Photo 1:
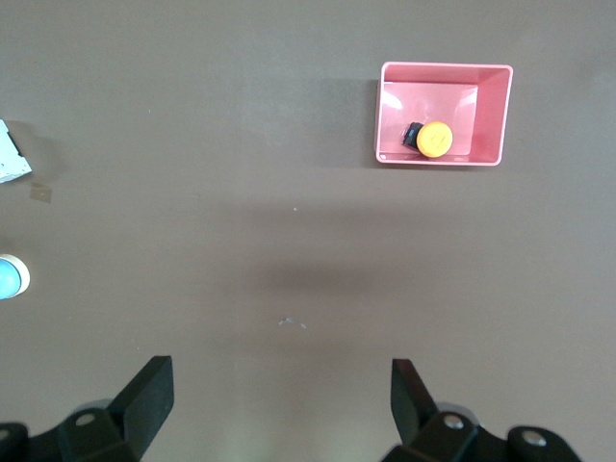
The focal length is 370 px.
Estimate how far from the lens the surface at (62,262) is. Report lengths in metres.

That's 0.536 m.

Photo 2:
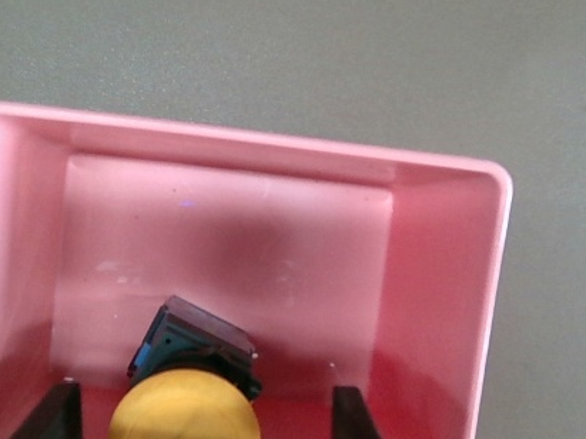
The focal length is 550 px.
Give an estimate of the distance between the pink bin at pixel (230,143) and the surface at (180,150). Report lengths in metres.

Looks like 0.029 m.

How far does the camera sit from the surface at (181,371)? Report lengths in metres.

0.139 m from the camera.

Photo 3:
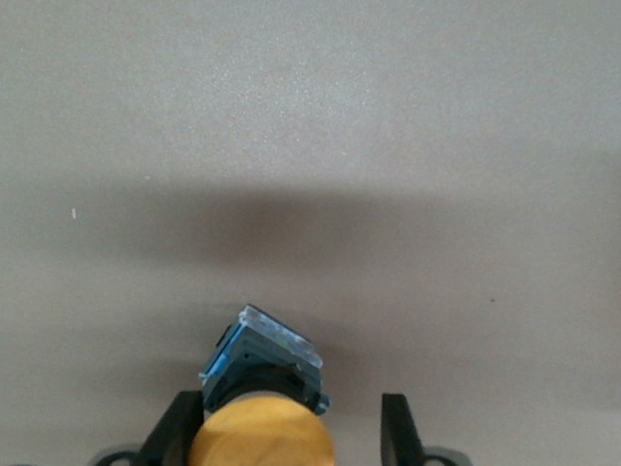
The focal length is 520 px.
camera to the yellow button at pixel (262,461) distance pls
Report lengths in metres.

It's about 0.123 m away.

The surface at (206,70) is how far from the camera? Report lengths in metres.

Approximately 0.197 m.

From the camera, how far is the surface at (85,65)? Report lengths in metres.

I'd say 0.196 m.

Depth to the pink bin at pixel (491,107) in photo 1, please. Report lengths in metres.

Roughly 0.439 m.

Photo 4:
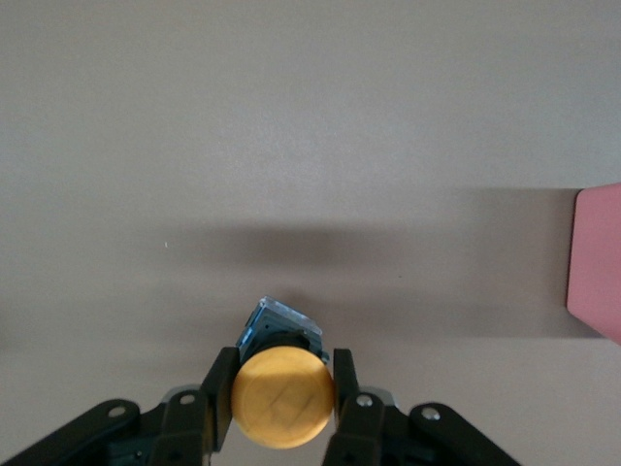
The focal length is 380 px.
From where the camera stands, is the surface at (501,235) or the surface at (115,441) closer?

the surface at (115,441)

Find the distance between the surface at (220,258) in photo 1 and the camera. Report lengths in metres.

Its depth is about 0.531 m.

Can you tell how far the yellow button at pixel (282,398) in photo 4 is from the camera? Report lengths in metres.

Around 0.135 m.

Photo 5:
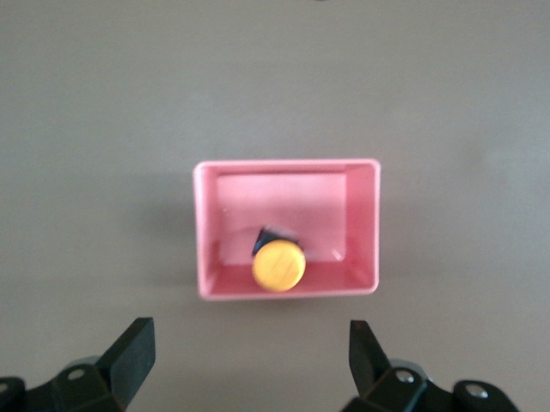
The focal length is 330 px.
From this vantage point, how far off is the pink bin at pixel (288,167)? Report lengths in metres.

The camera is 0.284 m from the pink bin at pixel (288,167).

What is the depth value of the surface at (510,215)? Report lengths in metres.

About 0.346 m from the camera.

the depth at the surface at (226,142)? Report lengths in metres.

Somewhere near 0.321 m.

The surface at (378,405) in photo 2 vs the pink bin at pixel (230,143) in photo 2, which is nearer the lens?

the pink bin at pixel (230,143) in photo 2

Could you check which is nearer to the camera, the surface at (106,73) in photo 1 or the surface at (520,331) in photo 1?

The surface at (106,73) in photo 1 is closest.

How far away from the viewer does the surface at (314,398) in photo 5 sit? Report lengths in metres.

Somewhere near 0.350 m.

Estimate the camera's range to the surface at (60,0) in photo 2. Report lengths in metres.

It's 0.196 m away.

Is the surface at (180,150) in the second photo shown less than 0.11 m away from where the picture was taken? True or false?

false

